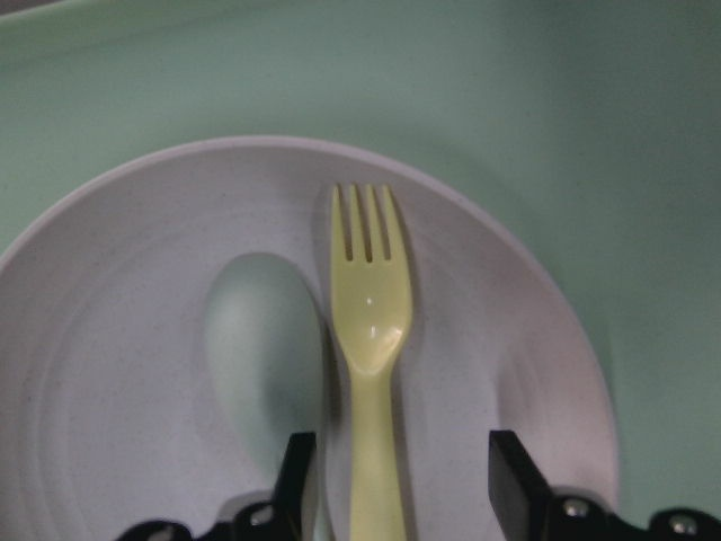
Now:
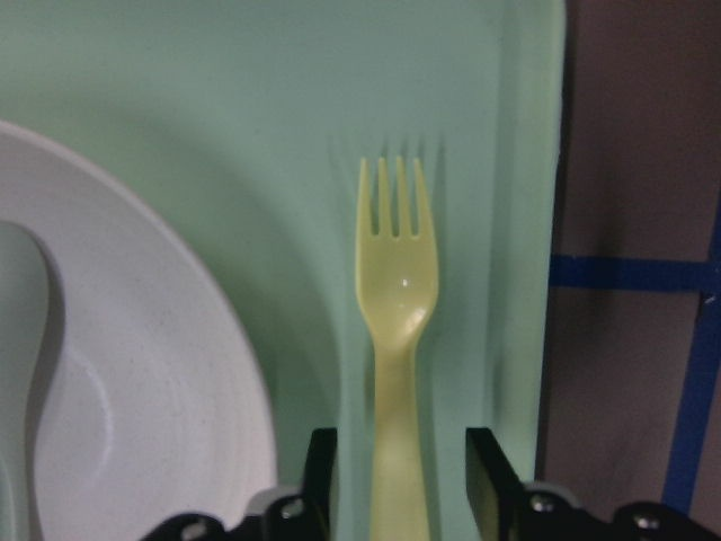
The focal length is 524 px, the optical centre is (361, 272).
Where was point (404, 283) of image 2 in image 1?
moved
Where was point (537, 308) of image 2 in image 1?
out of view
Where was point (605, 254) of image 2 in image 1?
out of view
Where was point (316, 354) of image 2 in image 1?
[612, 322]
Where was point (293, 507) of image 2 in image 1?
on the gripper
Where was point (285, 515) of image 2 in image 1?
on the gripper
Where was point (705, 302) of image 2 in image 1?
out of view
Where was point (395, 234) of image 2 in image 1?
moved
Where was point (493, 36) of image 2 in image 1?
out of view
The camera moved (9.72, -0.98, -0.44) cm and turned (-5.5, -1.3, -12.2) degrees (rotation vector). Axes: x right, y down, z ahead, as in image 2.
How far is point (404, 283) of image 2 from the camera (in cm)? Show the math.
In image 1: it moved, so can't triangulate
Estimated depth ≈ 16.5 cm
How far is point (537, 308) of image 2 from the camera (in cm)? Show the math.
In image 1: out of view, so can't triangulate
Estimated depth ≈ 16.5 cm
